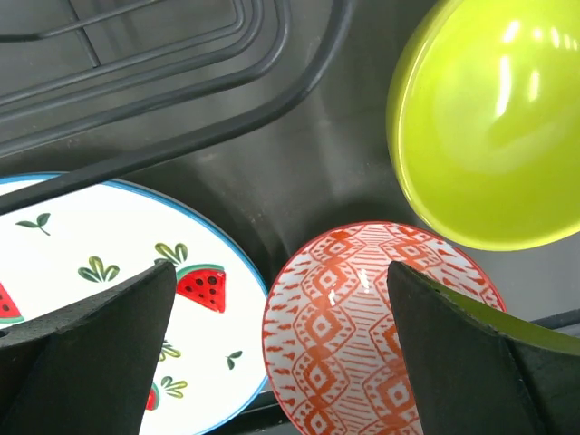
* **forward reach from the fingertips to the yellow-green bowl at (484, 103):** 7.2 cm.
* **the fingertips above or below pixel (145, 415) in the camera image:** Above.
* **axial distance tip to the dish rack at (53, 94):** 6.8 cm.
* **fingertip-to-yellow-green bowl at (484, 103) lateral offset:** Right 9.8 cm.
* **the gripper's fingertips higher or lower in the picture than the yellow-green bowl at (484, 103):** Lower.
